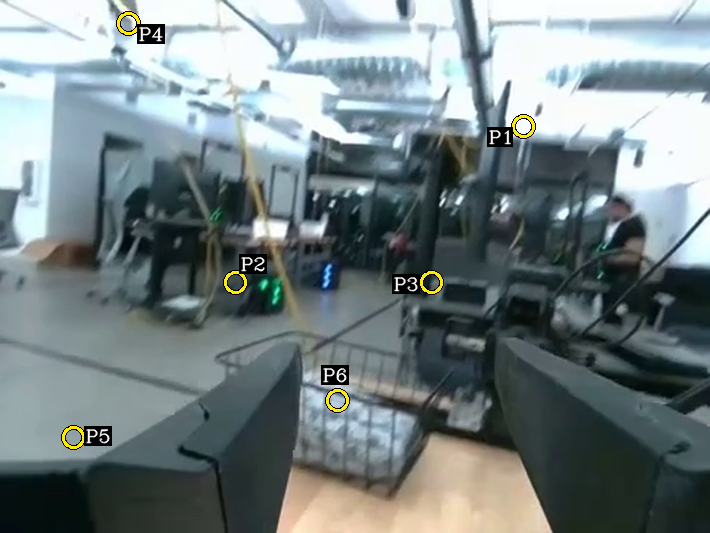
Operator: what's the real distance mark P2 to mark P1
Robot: Approx. 3.39 m
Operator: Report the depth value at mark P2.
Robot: Approx. 4.95 m
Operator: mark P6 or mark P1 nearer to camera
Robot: Mark P6
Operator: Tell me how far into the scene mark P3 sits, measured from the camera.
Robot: Approx. 1.26 m
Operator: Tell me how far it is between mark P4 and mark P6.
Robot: Approx. 5.54 m
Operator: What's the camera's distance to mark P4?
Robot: Approx. 4.89 m
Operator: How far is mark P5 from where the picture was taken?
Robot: Approx. 2.17 m
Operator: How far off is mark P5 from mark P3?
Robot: Approx. 1.90 m
